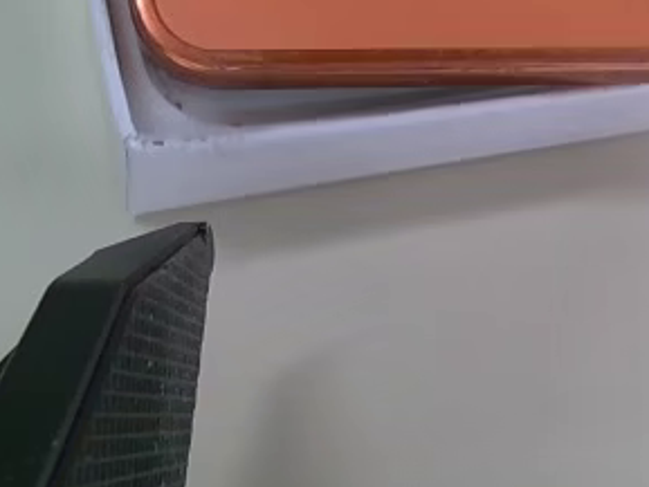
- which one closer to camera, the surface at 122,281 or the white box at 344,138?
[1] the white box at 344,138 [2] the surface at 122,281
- [2]
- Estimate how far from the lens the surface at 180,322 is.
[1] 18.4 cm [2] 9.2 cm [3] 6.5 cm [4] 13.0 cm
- [2]
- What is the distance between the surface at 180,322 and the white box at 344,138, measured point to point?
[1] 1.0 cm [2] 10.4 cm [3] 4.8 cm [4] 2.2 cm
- [3]
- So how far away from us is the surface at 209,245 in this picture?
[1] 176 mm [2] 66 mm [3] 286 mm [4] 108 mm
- [4]
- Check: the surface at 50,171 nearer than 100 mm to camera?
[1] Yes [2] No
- [2]
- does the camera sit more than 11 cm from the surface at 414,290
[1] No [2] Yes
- [2]
